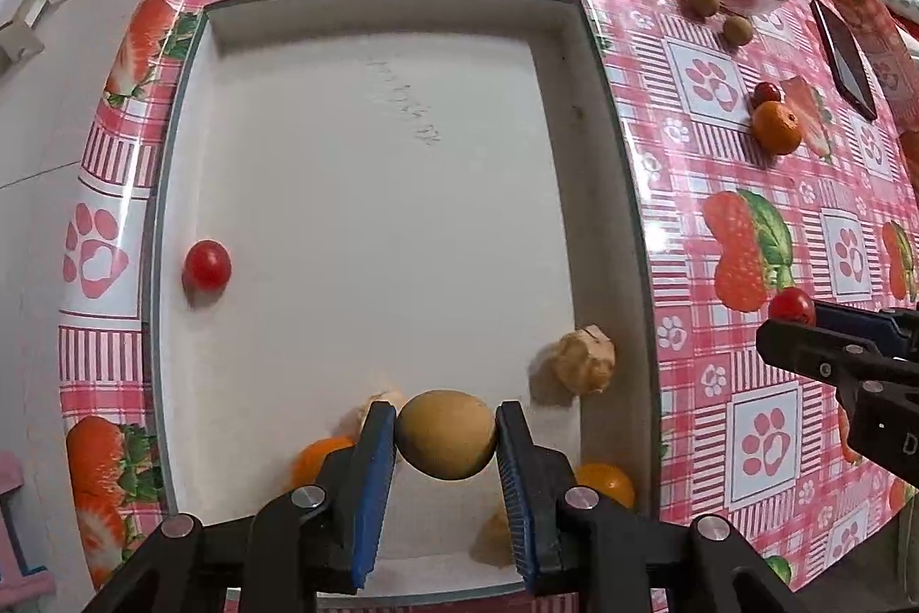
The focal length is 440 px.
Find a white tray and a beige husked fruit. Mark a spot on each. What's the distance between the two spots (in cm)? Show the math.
White tray: at (404, 164), depth ≈ 20.5 cm
Beige husked fruit: at (443, 433), depth ≈ 10.8 cm
Offset in the image plane ≈ 10.2 cm
Depth offset = 20.5 − 10.8 = 9.7 cm
Straight-line distance = √(offset in the image plane² + depth offset²) = √(10.2² + 9.7²) = 14.1 cm
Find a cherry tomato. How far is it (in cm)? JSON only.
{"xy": [207, 260], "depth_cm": 17.3}
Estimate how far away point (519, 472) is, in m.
0.085
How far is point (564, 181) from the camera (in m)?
0.214
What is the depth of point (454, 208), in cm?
20.5
